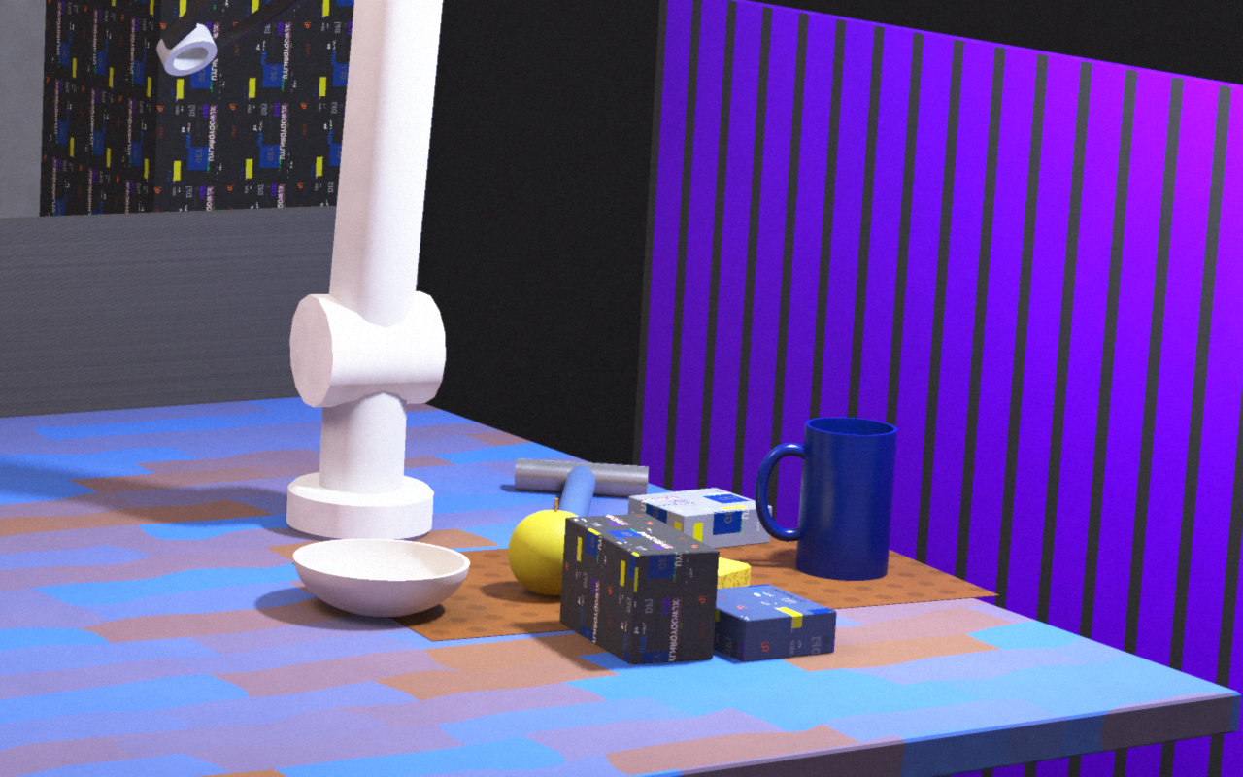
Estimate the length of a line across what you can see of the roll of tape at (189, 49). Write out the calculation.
Real size: about 4.7 cm
Opposite edges: (162, 62), (212, 40)
Apparent size = sqrt((212 - 162)^2 + (62 - 40)^2) = 55 px
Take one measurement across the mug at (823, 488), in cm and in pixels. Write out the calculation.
Real size: about 12.8 cm
Opposite edges: (817, 576), (829, 417)
Apparent size = sqrt((829 - 817)^2 + (576 - 417)^2) = 159 px
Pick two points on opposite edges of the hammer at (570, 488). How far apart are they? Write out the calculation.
Real size: about 10.9 cm
Opposite edges: (515, 485), (646, 493)
Apparent size = sqrt((646 - 515)^2 + (493 - 485)^2) = 131 px
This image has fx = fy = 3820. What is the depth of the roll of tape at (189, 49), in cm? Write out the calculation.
Depth = focal length * real size / apparent size = 3820 * 4.7 / 55 = 326.4 cm
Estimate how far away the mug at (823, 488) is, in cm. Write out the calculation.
Depth = focal length * real size / apparent size = 3820 * 12.8 / 159 = 307.5 cm
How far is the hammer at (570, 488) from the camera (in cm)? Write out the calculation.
Depth = focal length * real size / apparent size = 3820 * 10.9 / 131 = 317.8 cm
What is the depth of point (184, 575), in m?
2.824
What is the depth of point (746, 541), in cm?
302.4
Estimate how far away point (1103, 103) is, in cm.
318.7
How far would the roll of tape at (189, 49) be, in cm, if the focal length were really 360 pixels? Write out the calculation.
Depth = focal length * real size / apparent size = 360 * 4.7 / 55 = 30.8 cm
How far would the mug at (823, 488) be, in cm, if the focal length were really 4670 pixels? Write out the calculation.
Depth = focal length * real size / apparent size = 4670 * 12.8 / 159 = 375.9 cm
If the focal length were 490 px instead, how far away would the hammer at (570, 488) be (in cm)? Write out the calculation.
Depth = focal length * real size / apparent size = 490 * 10.9 / 131 = 40.8 cm
